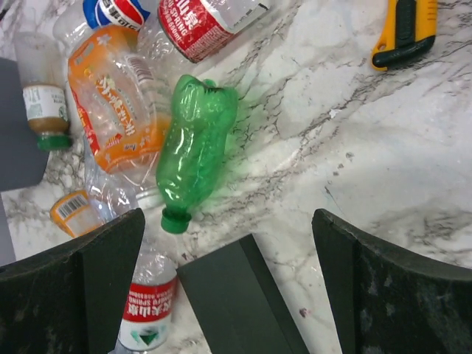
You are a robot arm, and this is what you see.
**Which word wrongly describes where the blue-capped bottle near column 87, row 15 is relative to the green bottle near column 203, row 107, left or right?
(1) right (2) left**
(1) right

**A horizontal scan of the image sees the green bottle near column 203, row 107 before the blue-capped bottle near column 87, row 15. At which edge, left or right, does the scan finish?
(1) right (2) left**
(2) left

